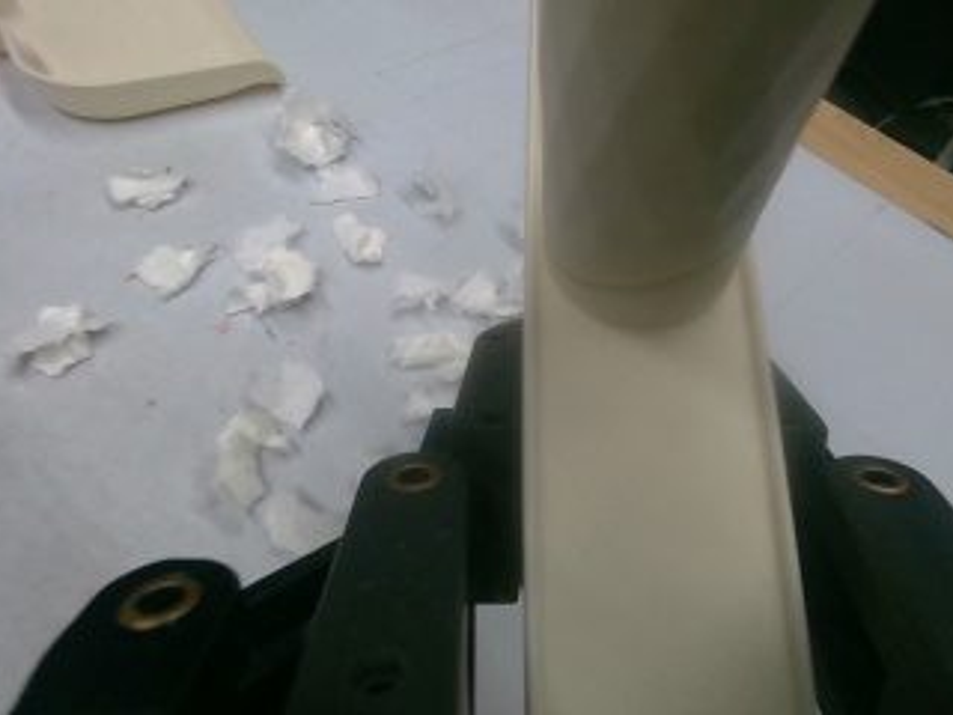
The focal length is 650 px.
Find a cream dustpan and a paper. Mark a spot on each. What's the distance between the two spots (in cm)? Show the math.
Cream dustpan: pixel (123, 58), depth ~ 32.1 cm
Paper: pixel (52, 347), depth ~ 22.1 cm
Gap in the image plane ~ 15.2 cm
Depth gap = 32.1 - 22.1 = 10.0 cm
Distance = sqrt(gap in the image plane**2 + depth gap**2) = sqrt(15.2**2 + 10.0**2) = 18.2 cm
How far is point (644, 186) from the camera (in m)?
0.071
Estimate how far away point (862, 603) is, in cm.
6.2
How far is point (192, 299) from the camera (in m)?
0.242
